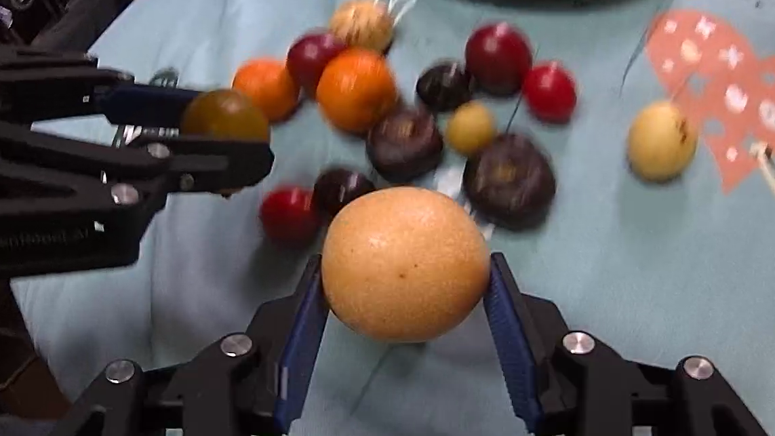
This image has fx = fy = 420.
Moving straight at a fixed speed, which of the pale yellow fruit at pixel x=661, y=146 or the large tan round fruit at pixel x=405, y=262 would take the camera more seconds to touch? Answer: The pale yellow fruit
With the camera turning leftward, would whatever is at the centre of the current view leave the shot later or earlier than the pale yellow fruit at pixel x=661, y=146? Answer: Later
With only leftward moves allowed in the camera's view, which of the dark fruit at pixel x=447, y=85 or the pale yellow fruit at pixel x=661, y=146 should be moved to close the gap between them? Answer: The pale yellow fruit
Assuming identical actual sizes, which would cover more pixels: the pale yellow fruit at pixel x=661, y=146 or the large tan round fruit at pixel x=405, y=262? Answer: The large tan round fruit
